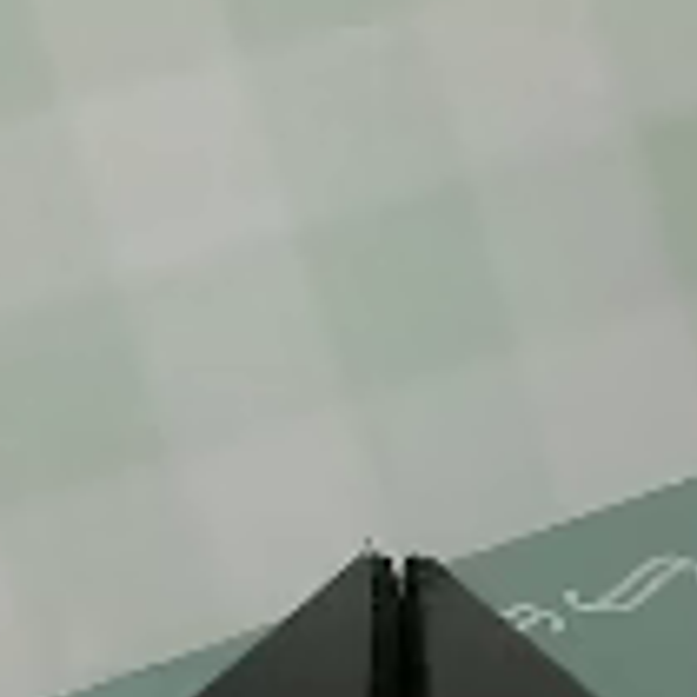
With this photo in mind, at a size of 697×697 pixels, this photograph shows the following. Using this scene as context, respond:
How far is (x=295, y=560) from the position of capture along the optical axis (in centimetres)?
33.3

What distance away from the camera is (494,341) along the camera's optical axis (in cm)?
33.8

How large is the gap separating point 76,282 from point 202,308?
0.03m

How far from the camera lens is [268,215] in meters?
0.33

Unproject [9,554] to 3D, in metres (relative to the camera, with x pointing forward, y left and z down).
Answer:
(0.326, 0.068, 0.042)

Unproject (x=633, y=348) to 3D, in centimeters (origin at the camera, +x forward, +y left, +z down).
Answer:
(34.2, -6.2, 0.0)

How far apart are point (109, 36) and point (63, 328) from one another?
0.06 metres

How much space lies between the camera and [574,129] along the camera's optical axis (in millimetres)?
340

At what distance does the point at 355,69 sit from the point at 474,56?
1.01 inches

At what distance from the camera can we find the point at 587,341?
341 mm

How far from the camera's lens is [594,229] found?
34.1 centimetres

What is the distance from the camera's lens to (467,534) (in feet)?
1.11

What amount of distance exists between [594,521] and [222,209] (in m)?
0.10

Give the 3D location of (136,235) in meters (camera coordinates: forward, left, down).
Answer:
(0.329, 0.043, -0.023)

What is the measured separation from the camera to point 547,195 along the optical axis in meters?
0.34

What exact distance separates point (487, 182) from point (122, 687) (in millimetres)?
129

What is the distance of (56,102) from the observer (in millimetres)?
326

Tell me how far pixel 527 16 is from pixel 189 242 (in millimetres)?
86
